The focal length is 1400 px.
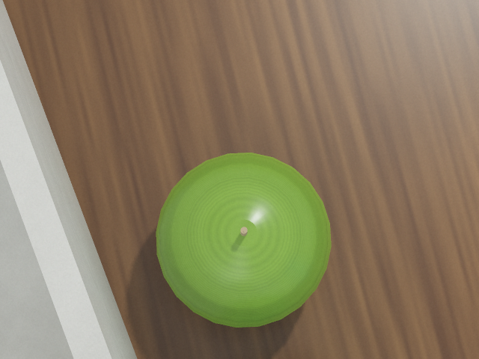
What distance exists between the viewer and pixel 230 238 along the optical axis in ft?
1.722

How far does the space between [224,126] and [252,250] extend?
8.6 cm

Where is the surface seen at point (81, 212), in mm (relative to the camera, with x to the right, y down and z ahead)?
(-66, 14, 583)

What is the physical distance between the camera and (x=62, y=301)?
1.528 ft

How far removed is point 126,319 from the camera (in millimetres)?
584

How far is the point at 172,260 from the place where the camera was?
1.762 ft

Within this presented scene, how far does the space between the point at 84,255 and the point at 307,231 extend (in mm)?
85

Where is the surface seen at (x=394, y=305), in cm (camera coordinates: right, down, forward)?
(6.4, 5.3, 58.5)

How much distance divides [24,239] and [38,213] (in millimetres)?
119

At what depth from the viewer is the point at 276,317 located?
544 millimetres

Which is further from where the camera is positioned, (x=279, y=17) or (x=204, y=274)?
(x=279, y=17)

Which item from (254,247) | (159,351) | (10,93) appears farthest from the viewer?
(159,351)

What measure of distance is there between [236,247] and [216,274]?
1.3 cm

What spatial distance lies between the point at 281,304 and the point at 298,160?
80mm

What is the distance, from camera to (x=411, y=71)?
59.8cm

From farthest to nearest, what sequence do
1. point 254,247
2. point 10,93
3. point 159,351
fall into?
point 159,351 → point 254,247 → point 10,93

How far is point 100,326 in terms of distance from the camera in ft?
1.536

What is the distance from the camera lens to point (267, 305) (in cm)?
53.4

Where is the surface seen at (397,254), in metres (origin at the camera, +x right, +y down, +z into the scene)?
(0.066, 0.031, 0.588)

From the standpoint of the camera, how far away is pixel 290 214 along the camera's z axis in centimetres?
53.0

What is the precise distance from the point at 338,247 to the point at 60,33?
149mm

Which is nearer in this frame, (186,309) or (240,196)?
(240,196)
